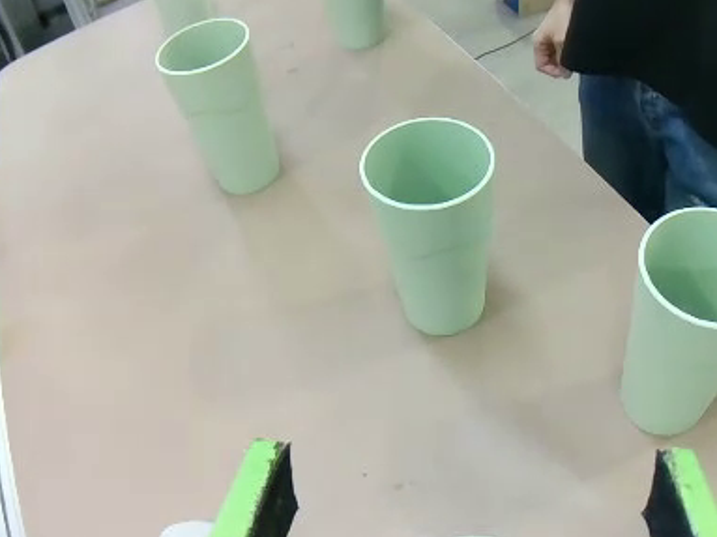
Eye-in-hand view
> For my depth test, please say which of the spot at (21, 433) and the spot at (218, 14) is the farther object. Return JSON.
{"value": "spot at (218, 14)"}
> For my depth test, please say which of the spot at (453, 395) and the spot at (0, 309) is the farther object. Return JSON.
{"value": "spot at (0, 309)"}
> For my depth test, please say which of the spot at (238, 290) and the spot at (66, 223) is the farther object. Return JSON.
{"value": "spot at (66, 223)"}
> What's the camera's distance to the spot at (568, 184)? Report lengths in mm. Return JSON.
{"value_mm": 620}
